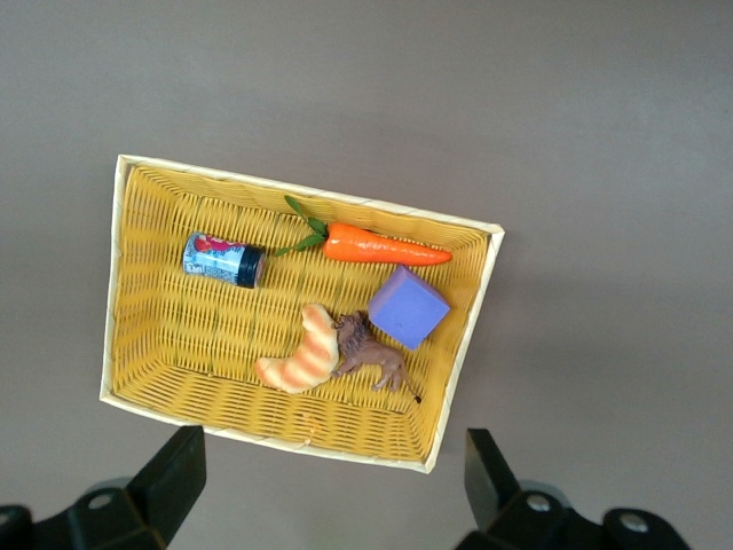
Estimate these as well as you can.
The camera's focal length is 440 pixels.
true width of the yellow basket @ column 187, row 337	38.7 centimetres
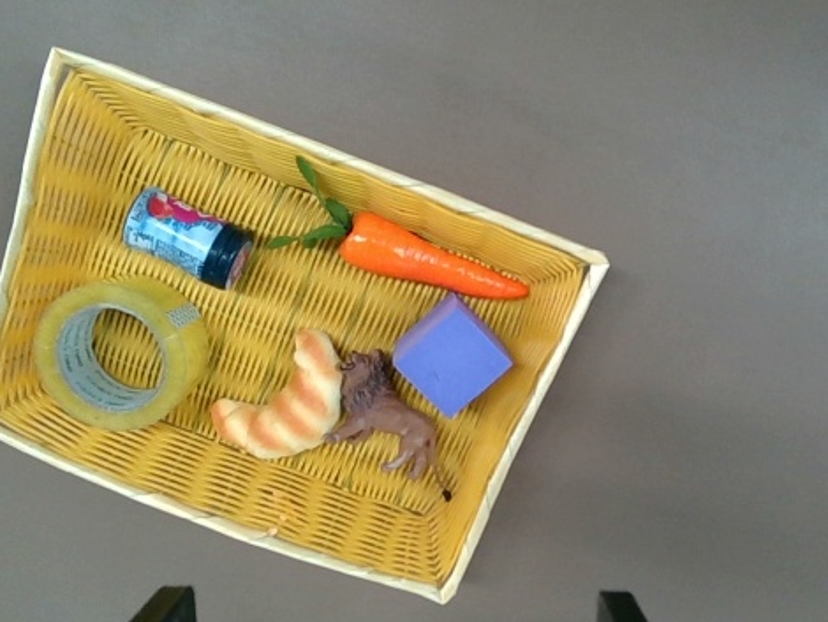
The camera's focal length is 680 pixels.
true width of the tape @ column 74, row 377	12.0 centimetres
